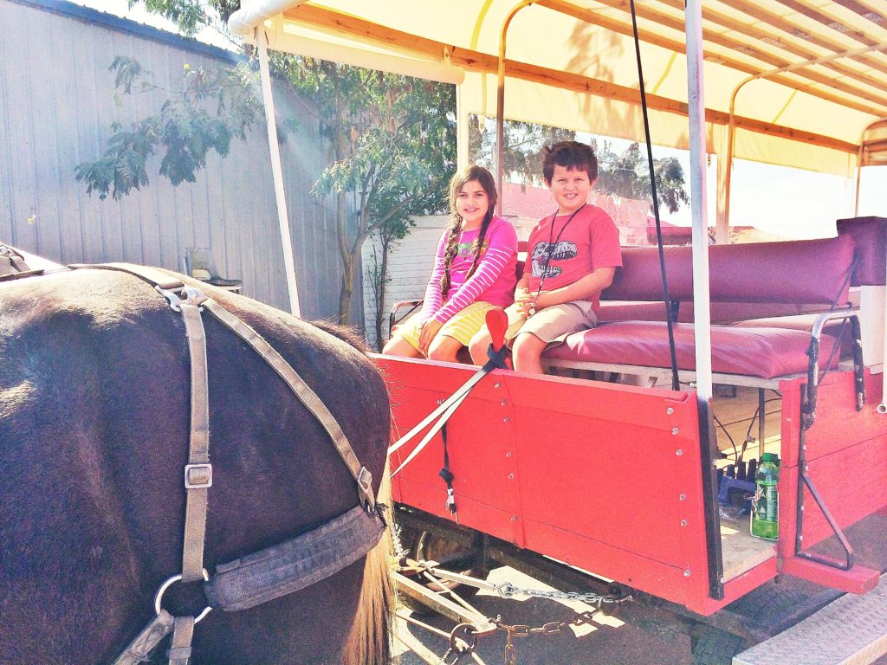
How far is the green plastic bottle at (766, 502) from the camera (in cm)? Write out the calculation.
Opposite edges: (766, 452), (764, 540)
True size ~ 26.9 cm
Size in pixels = sqrt((766 - 764)**2 + (540 - 452)**2) = 88 px
Focal length ~ 670 px
Depth = focal length * true size / size in pixels = 670 * 26.9 / 88 = 204.8 cm
